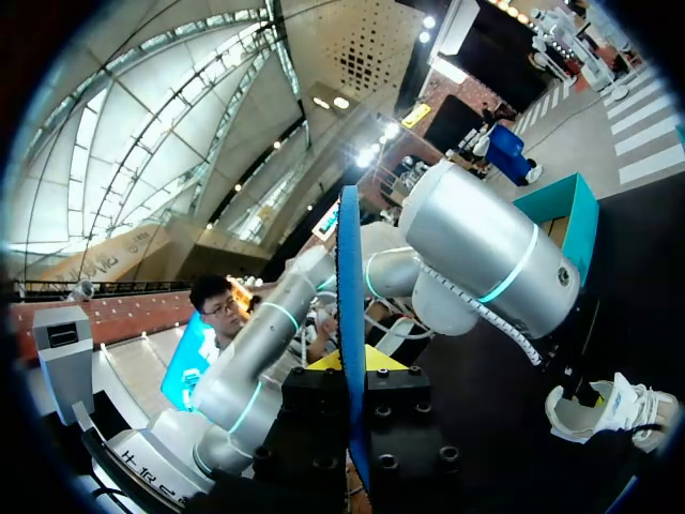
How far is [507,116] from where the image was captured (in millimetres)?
4323

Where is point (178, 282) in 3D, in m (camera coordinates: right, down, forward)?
(-4.467, 0.464, 4.297)

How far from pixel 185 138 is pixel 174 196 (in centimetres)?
135.9

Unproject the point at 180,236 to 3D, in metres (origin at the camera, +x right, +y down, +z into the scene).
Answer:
(-4.247, -0.656, 4.150)

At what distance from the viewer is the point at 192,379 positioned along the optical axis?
109.1cm

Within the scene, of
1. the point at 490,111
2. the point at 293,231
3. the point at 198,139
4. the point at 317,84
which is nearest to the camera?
the point at 198,139

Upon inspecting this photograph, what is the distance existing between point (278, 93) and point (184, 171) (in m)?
3.021

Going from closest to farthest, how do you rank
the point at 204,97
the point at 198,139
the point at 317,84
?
the point at 204,97, the point at 198,139, the point at 317,84

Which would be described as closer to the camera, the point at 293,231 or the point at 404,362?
the point at 404,362

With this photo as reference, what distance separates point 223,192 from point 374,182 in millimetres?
4265

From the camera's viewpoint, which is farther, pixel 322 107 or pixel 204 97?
pixel 322 107

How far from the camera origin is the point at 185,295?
3391 mm

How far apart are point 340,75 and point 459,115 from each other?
3.700m

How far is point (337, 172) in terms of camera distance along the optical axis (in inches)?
260.73

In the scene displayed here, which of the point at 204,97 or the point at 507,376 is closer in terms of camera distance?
the point at 507,376

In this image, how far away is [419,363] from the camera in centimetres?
85.0

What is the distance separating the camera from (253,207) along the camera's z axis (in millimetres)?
6020

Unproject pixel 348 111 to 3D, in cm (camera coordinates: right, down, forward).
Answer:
(-27.4, -446.4, 556.5)

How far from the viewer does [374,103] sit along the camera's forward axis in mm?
5349

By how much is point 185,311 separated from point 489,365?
13.522ft

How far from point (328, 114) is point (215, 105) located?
3375mm

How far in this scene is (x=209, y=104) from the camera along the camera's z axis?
3168 millimetres

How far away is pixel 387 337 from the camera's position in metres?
1.422
